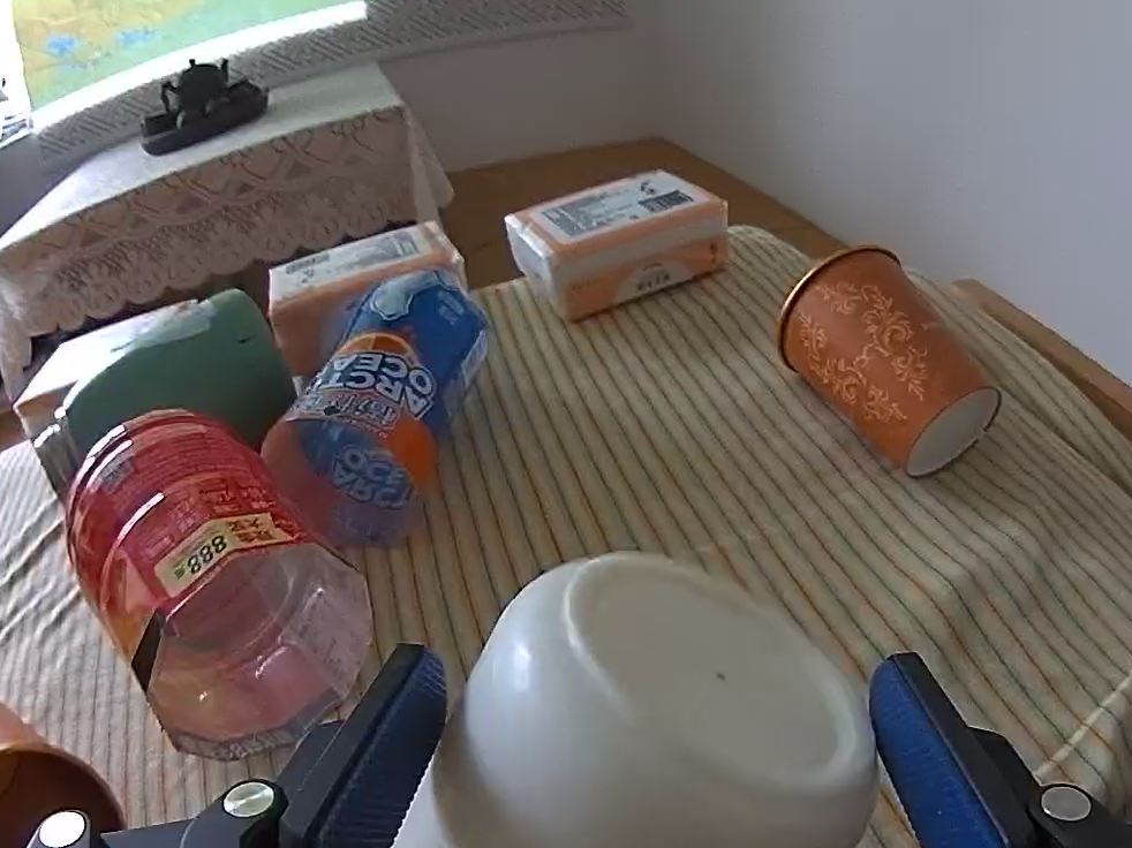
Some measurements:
With pixel x growing to the right, is the x of the blue-orange bottle seen at (385, 416) minus the x of the large white cup seen at (633, 785) negative or positive?

negative

If the aim is to nudge the blue-orange bottle seen at (385, 416) so it ends up nearer the large white cup seen at (633, 785), should the gripper contact the blue-orange bottle seen at (385, 416) on its left or right side from the camera's perspective?

left

If this photo were printed mirror-reversed across a two-page spread, which page would the orange patterned cup seen at (887, 370) be on, left or right?

left

Compared with the large white cup seen at (633, 785), does the orange patterned cup seen at (887, 370) need the focus ring turned more toward minimum focus?

no

